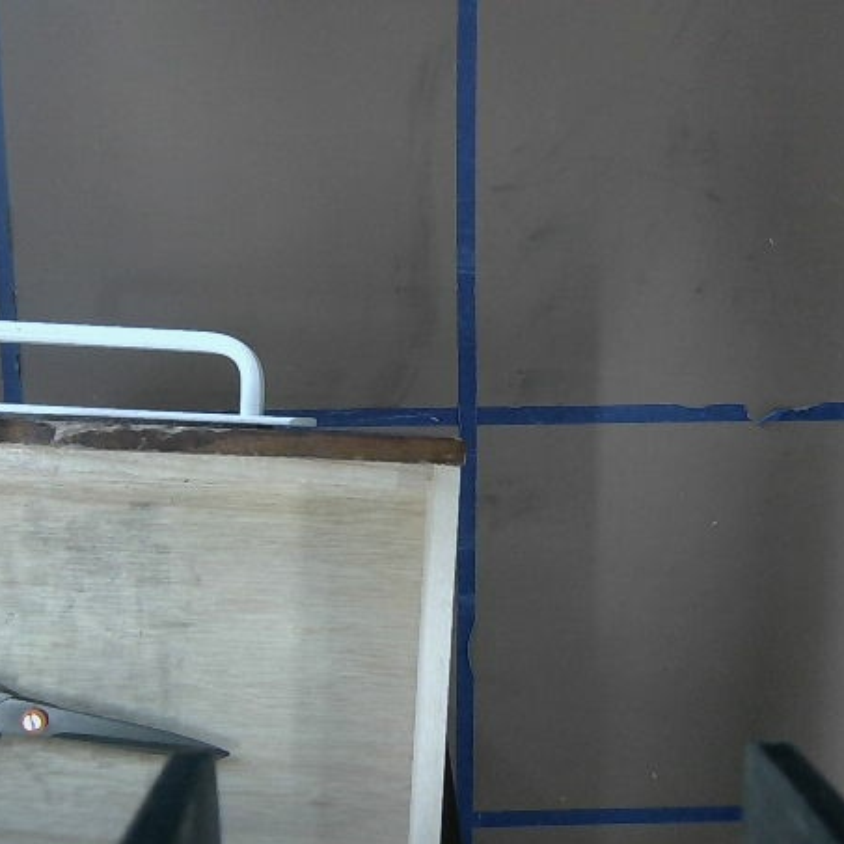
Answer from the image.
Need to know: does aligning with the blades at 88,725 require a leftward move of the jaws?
Yes

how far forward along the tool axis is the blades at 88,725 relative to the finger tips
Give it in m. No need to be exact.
0.19

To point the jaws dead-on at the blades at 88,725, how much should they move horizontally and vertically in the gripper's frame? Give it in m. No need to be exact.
left: 0.15, then down: 0.07

